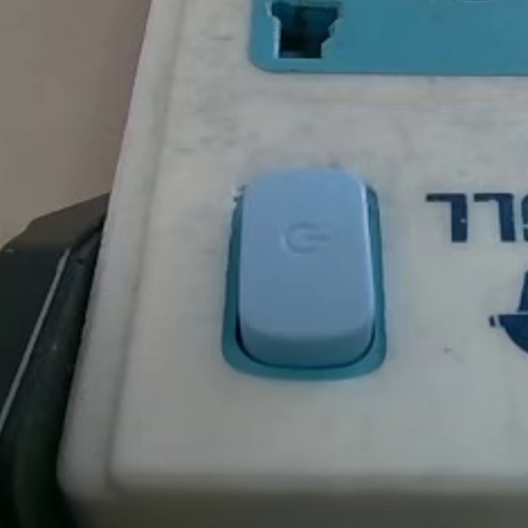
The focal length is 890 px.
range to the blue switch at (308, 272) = 7 cm
